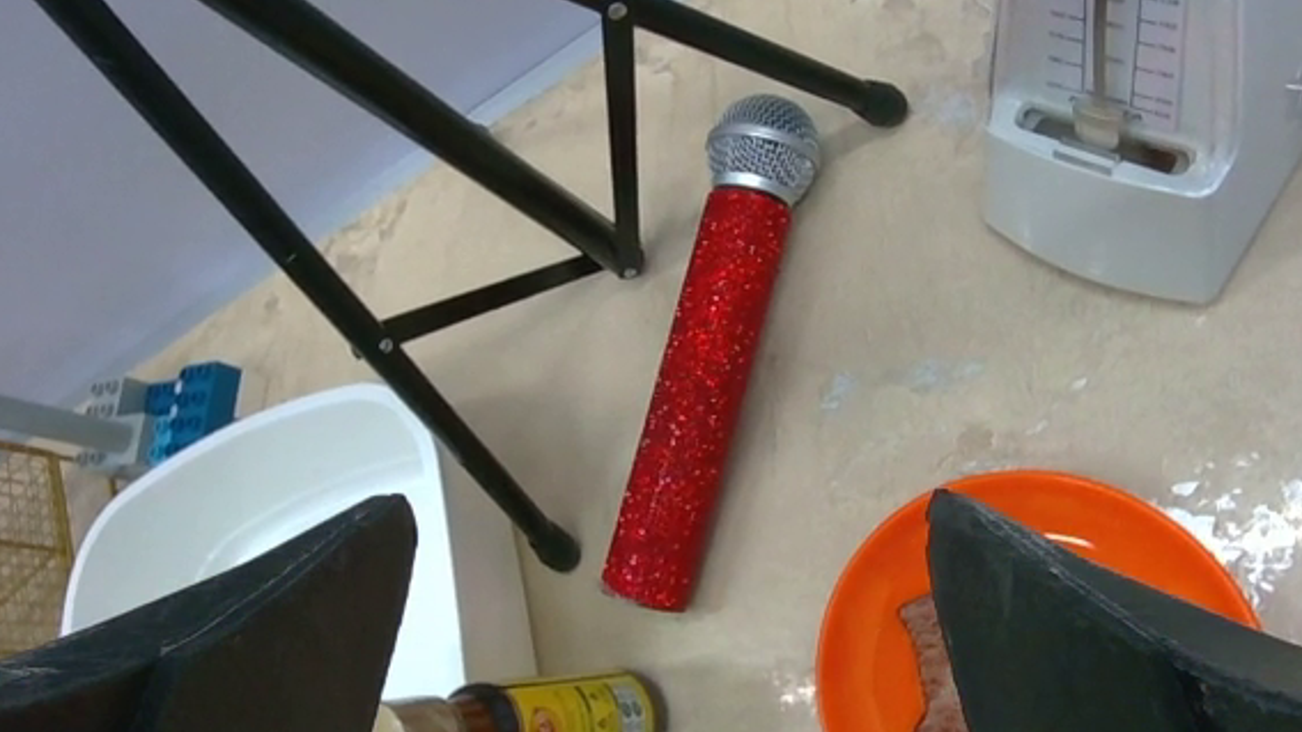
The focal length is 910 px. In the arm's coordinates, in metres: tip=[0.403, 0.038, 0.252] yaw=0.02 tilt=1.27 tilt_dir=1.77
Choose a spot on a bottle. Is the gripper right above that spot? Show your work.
Bottle: at (586, 726)
Going straight down, the gripper lands at: (980, 634)
Offset right in the picture ≈ -0.135 m
Offset up in the picture ≈ -0.032 m
Picture right, in the arm's axes = (cos(yaw), sin(yaw)) = (cos(0.02), sin(0.02)) = (1.000, 0.020)
Picture up, in the arm's axes = (-sin(yaw), cos(yaw)) = (-0.020, 1.000)
Move = offset right × picture right + offset up × picture up = -0.135 × (1.000, 0.020) + (-0.032) × (-0.020, 1.000) = (-0.134, -0.035) m
New position = tip + move = (0.403, 0.038) + (-0.134, -0.035) = (0.269, 0.003) m
Length of the move = √((-0.134)² + (-0.035)²) = 0.138 m
Lined up (within 0.02 m)? 0.138 ≥ 0.02, so no
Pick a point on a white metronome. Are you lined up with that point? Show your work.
White metronome: at (1167, 69)
Going straight down, the gripper lands at: (980, 634)
Offset right in the picture ≈ 0.093 m
Offset up in the picture ≈ 0.143 m
Picture right, in the arm's axes = (cos(yaw), sin(yaw)) = (cos(0.02), sin(0.02)) = (1.000, 0.020)
Picture up, in the arm's axes = (-sin(yaw), cos(yaw)) = (-0.020, 1.000)
Move = offset right × picture right + offset up × picture up = 0.093 × (1.000, 0.020) + 0.143 × (-0.020, 1.000) = (0.090, 0.145) m
New position = tip + move = (0.403, 0.038) + (0.090, 0.145) = (0.493, 0.183) m
Length of the move = √(0.090² + 0.145²) = 0.171 m
Lined up (within 0.02 m)? 0.171 ≥ 0.02, so no
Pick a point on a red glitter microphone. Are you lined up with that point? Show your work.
Red glitter microphone: at (763, 141)
Going straight down, the gripper lands at: (980, 634)
Offset right in the picture ≈ -0.054 m
Offset up in the picture ≈ 0.202 m
Picture right, in the arm's axes = (cos(yaw), sin(yaw)) = (cos(0.02), sin(0.02)) = (1.000, 0.020)
Picture up, in the arm's axes = (-sin(yaw), cos(yaw)) = (-0.020, 1.000)
Move = offset right × picture right + offset up × picture up = -0.054 × (1.000, 0.020) + 0.202 × (-0.020, 1.000) = (-0.058, 0.201) m
New position = tip + move = (0.403, 0.038) + (-0.058, 0.201) = (0.345, 0.239) m
Length of the move = √((-0.058)² + 0.201²) = 0.209 m
Lined up (within 0.02 m)? 0.209 ≥ 0.02, so no
